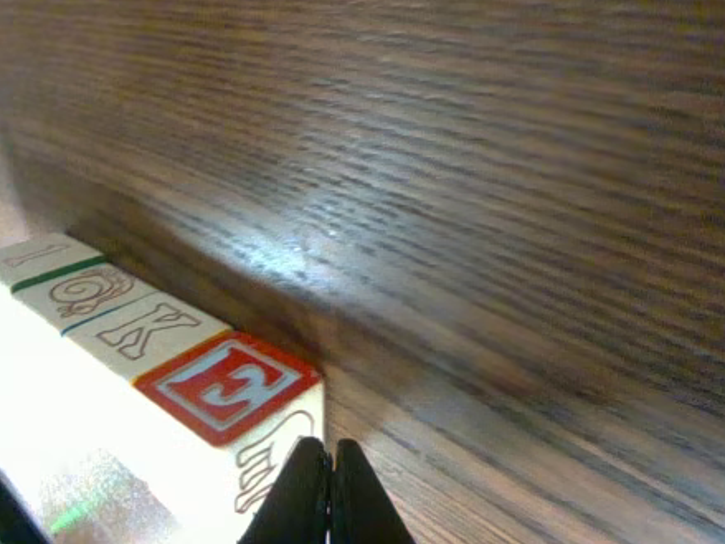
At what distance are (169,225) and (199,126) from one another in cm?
3.2

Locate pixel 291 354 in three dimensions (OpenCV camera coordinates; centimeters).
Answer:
(-1.6, 1.9, 12.2)

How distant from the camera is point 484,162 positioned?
0.079 meters

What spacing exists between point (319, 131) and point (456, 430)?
5.9cm

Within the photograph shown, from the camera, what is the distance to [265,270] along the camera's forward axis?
0.118 m

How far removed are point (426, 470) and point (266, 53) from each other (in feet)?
0.280

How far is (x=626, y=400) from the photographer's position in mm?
78

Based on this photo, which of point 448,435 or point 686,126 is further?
point 448,435

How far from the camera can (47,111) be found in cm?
15.9

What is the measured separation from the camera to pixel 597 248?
7.3cm

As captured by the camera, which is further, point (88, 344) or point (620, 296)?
point (88, 344)

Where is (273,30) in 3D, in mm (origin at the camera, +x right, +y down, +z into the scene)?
(-16, -43, 94)

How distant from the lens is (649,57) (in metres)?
0.063

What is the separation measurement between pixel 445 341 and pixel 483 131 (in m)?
0.036

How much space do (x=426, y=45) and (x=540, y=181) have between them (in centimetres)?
2.5

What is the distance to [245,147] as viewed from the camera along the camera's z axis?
10.9 centimetres

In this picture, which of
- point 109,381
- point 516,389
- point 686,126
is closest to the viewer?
point 686,126

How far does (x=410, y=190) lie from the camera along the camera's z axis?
0.289ft

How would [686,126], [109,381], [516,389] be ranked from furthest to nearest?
[109,381], [516,389], [686,126]

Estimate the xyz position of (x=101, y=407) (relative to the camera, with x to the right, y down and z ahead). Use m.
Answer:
(-0.061, 0.032, 0.121)

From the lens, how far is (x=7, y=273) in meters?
0.143

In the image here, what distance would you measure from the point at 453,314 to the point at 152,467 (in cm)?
7.4

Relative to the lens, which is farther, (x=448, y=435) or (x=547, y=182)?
(x=448, y=435)
